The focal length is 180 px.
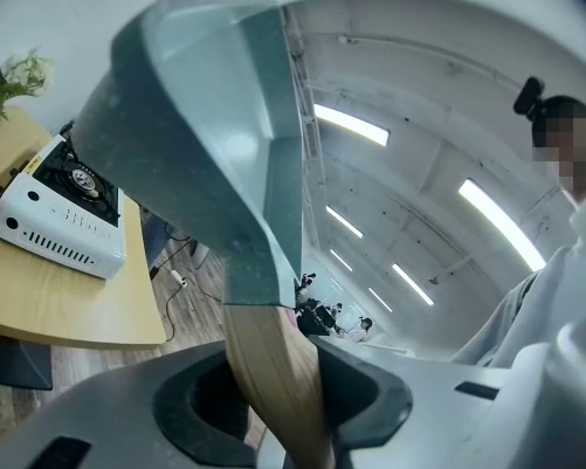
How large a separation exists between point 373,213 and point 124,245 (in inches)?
179.63

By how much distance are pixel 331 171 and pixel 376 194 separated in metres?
1.274

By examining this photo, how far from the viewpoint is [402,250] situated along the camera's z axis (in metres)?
4.097

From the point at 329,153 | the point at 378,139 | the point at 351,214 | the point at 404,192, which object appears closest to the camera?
the point at 378,139

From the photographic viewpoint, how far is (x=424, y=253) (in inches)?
135.82

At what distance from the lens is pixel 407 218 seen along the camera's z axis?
332.4 centimetres

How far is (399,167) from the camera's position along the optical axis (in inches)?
99.23

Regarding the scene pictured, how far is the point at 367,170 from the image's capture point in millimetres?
3136

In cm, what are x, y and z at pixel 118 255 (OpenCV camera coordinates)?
(-30.6, 3.0, 22.6)

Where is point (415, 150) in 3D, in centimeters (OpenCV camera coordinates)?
(164.9, -114.9, 207.1)

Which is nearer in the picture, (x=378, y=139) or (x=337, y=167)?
(x=378, y=139)

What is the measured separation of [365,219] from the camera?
463.0cm

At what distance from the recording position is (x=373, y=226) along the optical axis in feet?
14.740

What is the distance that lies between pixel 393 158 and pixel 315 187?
2.222 m

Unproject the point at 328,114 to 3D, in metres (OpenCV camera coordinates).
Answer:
(0.498, -1.642, 2.200)

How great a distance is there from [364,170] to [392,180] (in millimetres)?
587

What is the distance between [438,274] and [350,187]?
2863 millimetres

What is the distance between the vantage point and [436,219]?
2.510 m

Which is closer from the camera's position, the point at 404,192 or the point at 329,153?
the point at 404,192

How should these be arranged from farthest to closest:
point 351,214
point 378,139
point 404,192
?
point 351,214 > point 404,192 > point 378,139

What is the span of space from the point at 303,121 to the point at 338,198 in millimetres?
2666

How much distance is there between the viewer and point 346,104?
2321 millimetres
